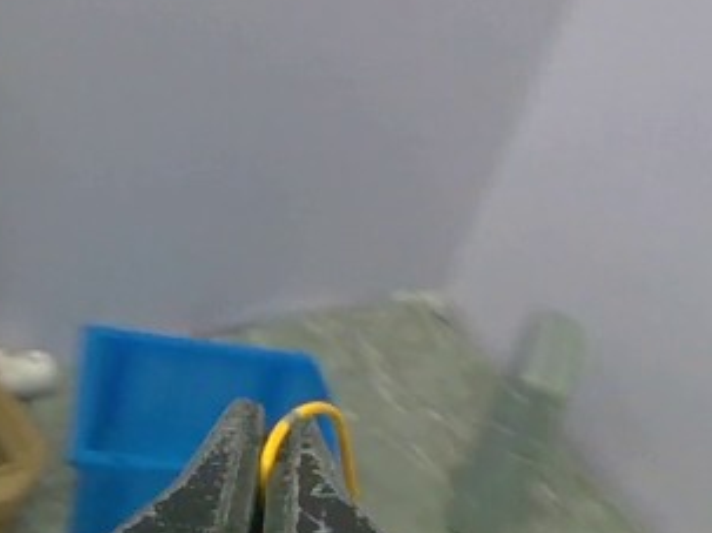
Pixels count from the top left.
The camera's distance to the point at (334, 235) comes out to 108.1 cm.
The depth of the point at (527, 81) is 108.0 cm.
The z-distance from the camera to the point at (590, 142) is 104.4 cm.
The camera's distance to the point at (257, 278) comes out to 105.7 cm.
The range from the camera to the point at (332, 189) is 103.2 cm.
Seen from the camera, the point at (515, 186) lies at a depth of 113.1 cm.
